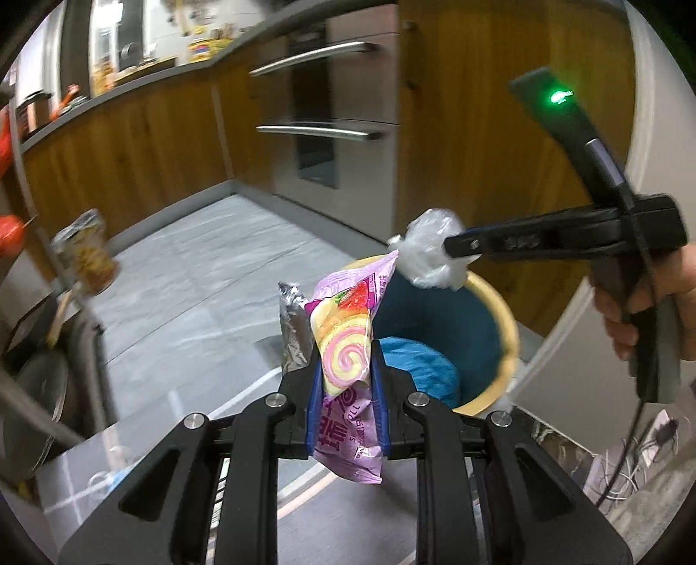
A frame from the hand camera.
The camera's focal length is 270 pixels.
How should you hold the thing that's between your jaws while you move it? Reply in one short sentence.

Keep a light but steady grip on the crinkly wrapper so it doesn't slip out.

Please determine whether the wrapper near (x=345, y=347) is closer to the camera than the bin near (x=504, y=321). Answer in JSON.

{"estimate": true}

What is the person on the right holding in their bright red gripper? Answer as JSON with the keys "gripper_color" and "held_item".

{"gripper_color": "black, not bright red", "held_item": "a crumpled whitish, see-through piece of plastic"}

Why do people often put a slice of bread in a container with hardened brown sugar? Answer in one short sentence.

The sugar takes up moisture from the bread and becomes soft again.

From the spot at pixel (x=141, y=187), how far is the wrapper near (x=345, y=347)? Use inches. Answer in JSON.

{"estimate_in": 54.1}

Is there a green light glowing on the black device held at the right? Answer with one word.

Yes

